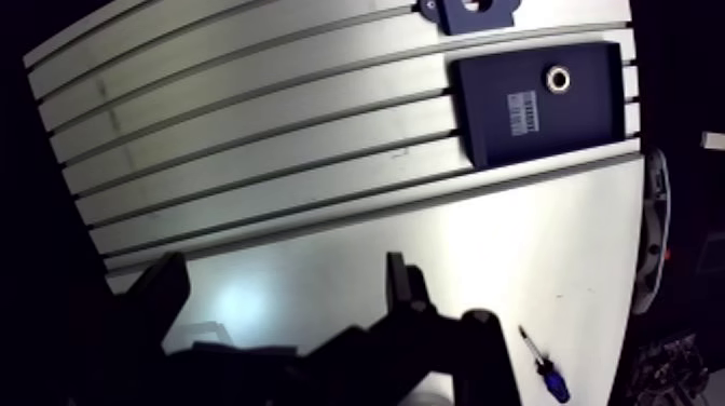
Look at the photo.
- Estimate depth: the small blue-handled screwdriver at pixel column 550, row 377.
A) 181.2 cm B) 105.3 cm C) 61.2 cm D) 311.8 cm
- C
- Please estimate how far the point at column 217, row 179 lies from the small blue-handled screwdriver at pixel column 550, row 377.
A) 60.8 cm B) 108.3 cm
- A
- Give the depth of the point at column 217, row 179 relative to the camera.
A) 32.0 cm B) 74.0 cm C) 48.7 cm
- C
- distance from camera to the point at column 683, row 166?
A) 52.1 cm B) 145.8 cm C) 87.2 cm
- B
